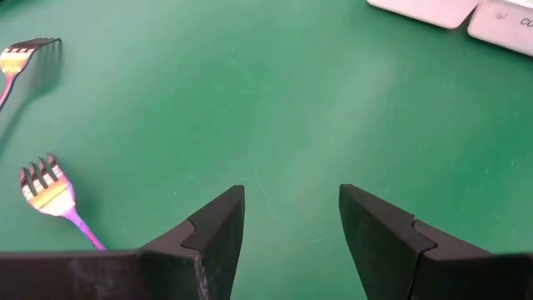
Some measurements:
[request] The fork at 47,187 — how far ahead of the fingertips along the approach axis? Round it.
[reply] 6 centimeters
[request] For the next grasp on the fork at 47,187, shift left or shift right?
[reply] Left
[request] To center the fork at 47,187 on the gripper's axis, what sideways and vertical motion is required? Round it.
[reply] 16 centimeters to the left and 3 centimeters down
